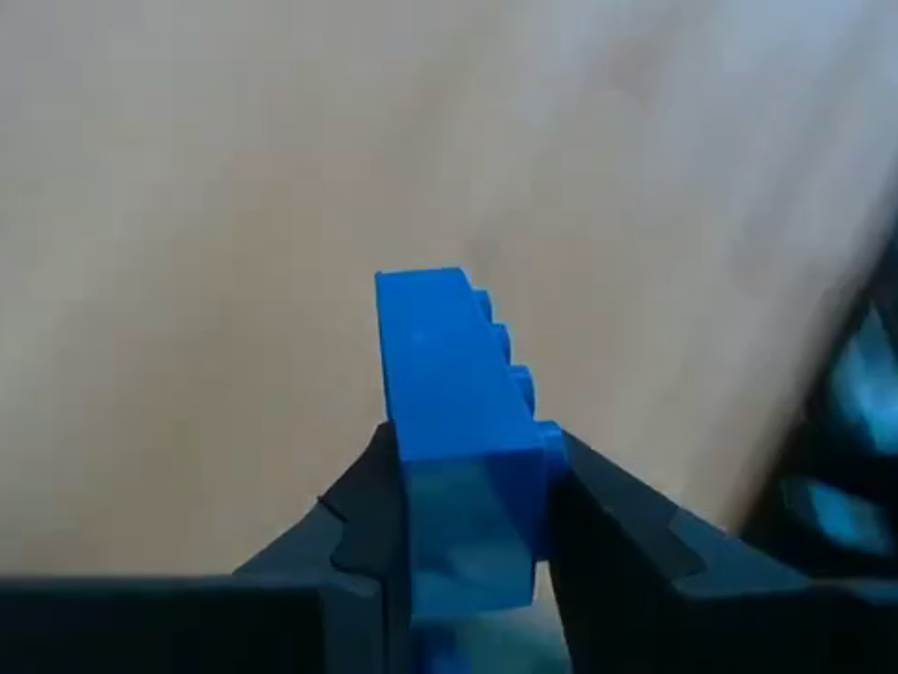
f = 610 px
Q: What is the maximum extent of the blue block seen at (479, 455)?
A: 6.2 centimetres
